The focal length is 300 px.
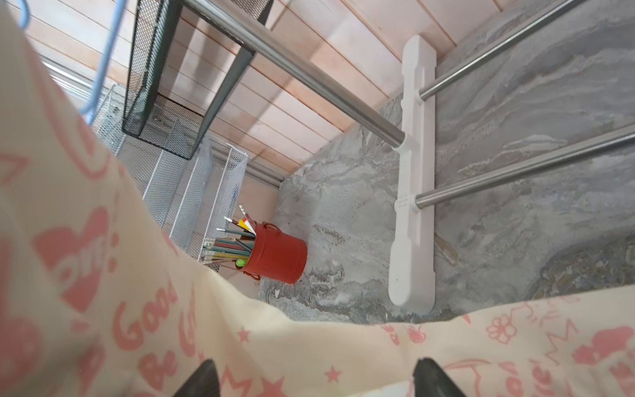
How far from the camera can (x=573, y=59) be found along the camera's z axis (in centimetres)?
29.9

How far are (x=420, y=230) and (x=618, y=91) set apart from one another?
0.681ft

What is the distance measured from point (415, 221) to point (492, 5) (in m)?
0.319

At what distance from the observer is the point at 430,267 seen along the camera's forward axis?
0.341 meters

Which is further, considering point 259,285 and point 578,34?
point 259,285

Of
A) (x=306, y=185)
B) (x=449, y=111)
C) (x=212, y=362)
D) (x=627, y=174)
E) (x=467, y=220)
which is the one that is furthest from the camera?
(x=306, y=185)

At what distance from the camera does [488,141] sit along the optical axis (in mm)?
349

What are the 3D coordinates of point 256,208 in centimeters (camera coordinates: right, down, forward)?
(-16.7, 2.7, 81.4)

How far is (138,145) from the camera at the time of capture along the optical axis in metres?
0.632

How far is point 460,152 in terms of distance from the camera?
377 millimetres

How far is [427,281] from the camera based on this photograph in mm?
330

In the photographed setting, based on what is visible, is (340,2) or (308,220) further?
(308,220)

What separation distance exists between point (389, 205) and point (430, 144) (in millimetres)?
103

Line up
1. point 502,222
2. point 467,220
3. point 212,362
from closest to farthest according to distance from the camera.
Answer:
point 212,362 < point 502,222 < point 467,220

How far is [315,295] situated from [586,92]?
1.465 feet

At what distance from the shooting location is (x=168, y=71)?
2.013ft

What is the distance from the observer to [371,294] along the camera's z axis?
421 mm

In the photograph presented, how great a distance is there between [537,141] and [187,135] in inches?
24.21

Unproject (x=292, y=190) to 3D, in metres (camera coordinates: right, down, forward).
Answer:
(-0.068, -0.018, 0.787)

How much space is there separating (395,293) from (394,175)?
0.640 feet

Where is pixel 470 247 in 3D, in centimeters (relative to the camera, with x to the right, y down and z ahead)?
(16.9, 5.1, 32.0)

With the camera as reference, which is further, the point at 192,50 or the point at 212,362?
the point at 192,50

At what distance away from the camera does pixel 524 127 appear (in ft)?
1.040
